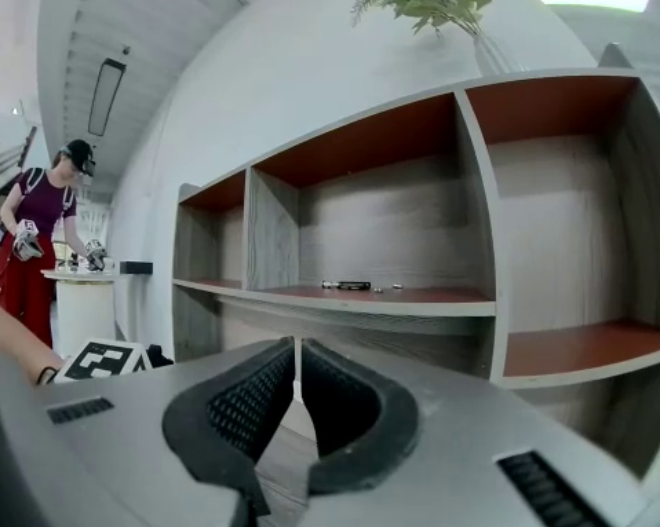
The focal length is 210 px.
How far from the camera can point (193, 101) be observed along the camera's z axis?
87.5 cm

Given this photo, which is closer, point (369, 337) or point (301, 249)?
point (369, 337)

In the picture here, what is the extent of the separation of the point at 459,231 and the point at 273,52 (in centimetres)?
85.8

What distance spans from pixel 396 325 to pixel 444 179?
0.244 m

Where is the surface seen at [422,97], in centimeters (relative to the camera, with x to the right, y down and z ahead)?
(11.2, -18.0, 18.5)

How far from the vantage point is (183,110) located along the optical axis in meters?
0.943

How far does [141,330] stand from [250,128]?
58.91 inches

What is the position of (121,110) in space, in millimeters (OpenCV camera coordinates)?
(-2625, -1900, 1404)

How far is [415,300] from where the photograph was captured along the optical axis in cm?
21.4

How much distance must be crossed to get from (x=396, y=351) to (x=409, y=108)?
0.349 m

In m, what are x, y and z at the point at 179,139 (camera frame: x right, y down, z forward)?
(-0.886, -0.729, 0.904)

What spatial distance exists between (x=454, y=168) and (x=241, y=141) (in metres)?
0.613

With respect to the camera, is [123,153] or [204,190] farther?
[123,153]

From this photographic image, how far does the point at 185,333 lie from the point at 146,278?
0.909 m

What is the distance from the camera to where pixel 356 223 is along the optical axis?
37.4 cm

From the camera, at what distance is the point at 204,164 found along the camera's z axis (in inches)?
27.22

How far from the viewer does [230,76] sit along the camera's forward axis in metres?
0.660

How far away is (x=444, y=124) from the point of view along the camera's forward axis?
0.227m

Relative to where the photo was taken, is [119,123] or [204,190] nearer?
[204,190]

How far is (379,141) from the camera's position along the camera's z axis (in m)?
0.270

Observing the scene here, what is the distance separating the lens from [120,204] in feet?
6.776

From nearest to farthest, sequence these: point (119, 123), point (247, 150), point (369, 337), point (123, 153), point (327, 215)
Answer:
point (369, 337) → point (327, 215) → point (247, 150) → point (119, 123) → point (123, 153)

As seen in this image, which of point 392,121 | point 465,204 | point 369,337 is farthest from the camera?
point 369,337
